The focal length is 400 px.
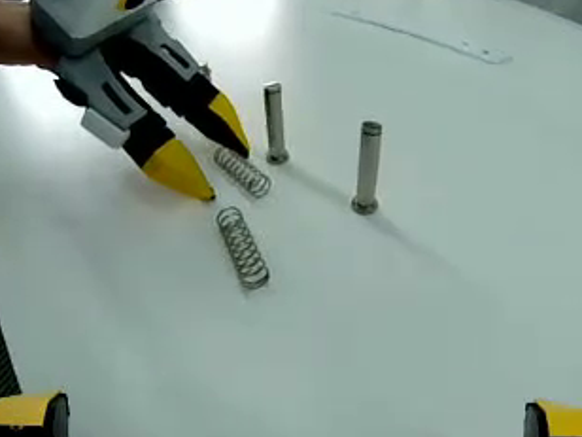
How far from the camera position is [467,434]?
144 millimetres

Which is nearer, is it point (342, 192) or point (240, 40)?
point (342, 192)

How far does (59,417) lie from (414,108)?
35.6cm

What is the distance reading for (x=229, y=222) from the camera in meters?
0.232

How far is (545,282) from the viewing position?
0.656 feet

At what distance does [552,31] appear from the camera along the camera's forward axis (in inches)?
24.53

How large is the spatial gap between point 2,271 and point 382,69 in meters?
0.413

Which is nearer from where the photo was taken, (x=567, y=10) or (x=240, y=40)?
(x=240, y=40)

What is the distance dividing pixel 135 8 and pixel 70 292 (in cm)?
17.5

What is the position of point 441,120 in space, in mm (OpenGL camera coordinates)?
(135, 88, -335)

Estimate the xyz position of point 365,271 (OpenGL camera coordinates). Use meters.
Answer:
(0.041, -0.029, -0.215)

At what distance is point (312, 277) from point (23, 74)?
599 mm

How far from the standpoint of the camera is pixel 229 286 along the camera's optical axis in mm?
210

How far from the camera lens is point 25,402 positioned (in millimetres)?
73

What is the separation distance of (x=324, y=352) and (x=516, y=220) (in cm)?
16.0

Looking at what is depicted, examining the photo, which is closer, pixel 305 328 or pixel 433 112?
pixel 305 328

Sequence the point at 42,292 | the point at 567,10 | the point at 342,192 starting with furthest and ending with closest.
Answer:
the point at 567,10
the point at 342,192
the point at 42,292

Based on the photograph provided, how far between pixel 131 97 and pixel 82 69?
3.7 cm

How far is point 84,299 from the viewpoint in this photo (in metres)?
0.203

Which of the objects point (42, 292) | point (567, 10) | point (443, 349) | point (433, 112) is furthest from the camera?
point (567, 10)

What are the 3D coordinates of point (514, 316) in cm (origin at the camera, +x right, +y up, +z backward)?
(12.0, -5.3, -18.6)

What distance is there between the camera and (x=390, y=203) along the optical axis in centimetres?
25.5

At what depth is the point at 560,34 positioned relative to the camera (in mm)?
607
